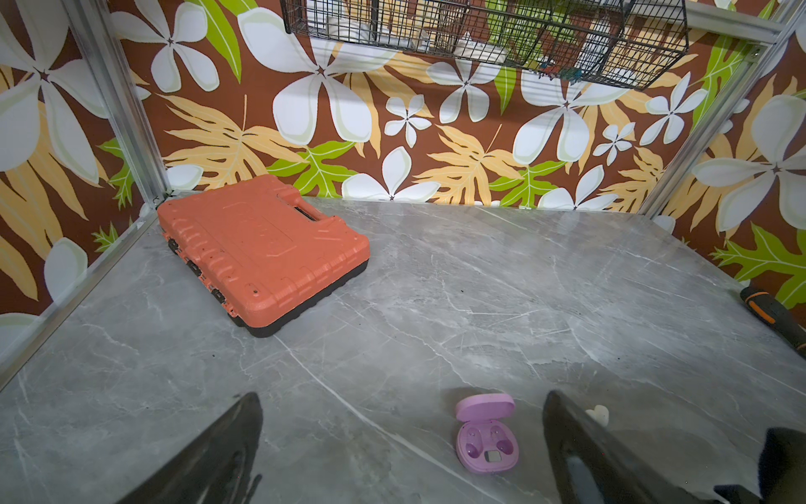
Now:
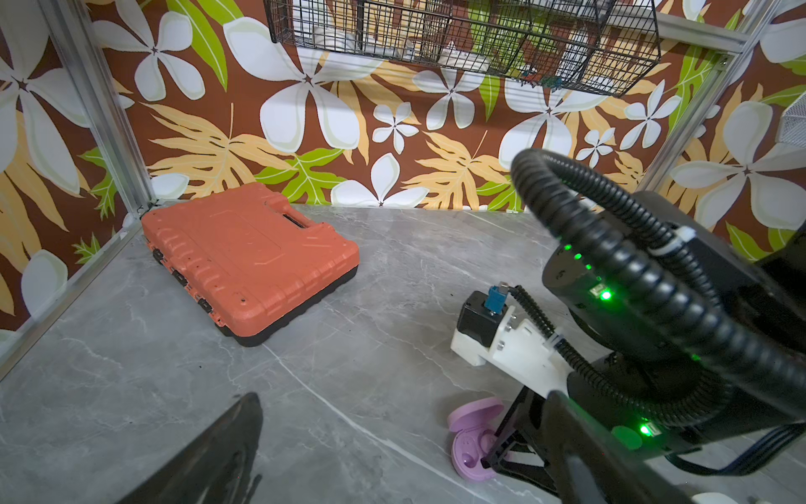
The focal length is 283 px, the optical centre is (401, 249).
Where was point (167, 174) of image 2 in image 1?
[182, 165]
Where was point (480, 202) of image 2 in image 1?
[492, 197]
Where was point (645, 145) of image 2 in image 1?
[666, 141]
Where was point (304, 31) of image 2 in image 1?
[317, 22]
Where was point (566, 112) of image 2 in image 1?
[584, 106]
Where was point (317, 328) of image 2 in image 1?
[327, 321]
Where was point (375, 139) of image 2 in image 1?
[387, 132]
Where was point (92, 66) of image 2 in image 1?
[110, 58]
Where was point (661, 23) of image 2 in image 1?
[690, 11]
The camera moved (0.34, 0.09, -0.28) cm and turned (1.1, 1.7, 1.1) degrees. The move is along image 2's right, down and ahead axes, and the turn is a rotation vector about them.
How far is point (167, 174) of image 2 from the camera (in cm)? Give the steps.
Match in image 1: (182, 165)
Lens distortion: small
Corrected for the turn = (182, 165) rotated by (-1.1, -1.7, -1.1) degrees = (168, 173)
Disparity in x = 168 - 167 = 1 px, too small to triangulate
Depth by eye ≈ 55.3 cm
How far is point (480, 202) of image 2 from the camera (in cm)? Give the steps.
Match in image 1: (492, 197)
Lens distortion: small
Corrected for the turn = (492, 197) rotated by (-1.1, -1.7, -1.1) degrees = (482, 201)
Disparity in x = 482 - 480 = 2 px, too small to triangulate
Depth by eye ≈ 72.0 cm
